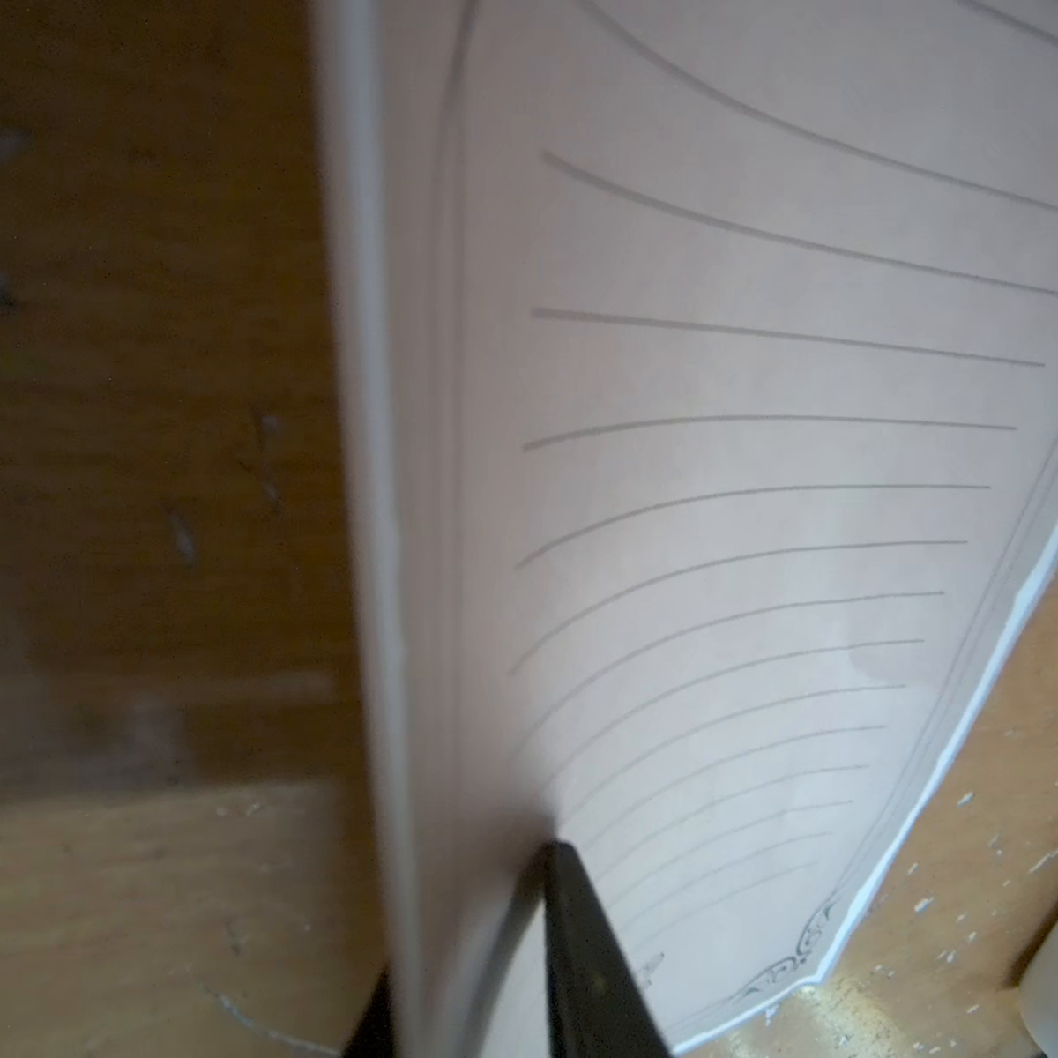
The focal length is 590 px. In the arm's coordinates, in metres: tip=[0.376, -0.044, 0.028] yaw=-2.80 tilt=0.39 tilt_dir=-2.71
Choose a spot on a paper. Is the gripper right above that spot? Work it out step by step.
Paper: at (764, 273)
Where the gripper would land: (464, 800)
Offset right in the image ~ 0.041 m
Offset up in the image ~ 0.082 m
Image right, in the arm's axes = (cos(yaw), sin(yaw)) = (cos(-2.80), sin(-2.80)) = (-0.942, -0.335)
Image up, in the arm's axes = (-sin(yaw), cos(yaw)) = (0.335, -0.942)
Move = offset right * image right + offset up * image up = 0.041 * (-0.942, -0.335) + 0.082 * (0.335, -0.942) = (-0.011, -0.091) m
New position = tip + move = (0.376, -0.044) + (-0.011, -0.091) = (0.365, -0.135) m
Length of the move = sqrt((-0.011)**2 + (-0.091)**2) = 0.092 m
Lined up (within 0.02 m)? 0.092 >= 0.02, so no
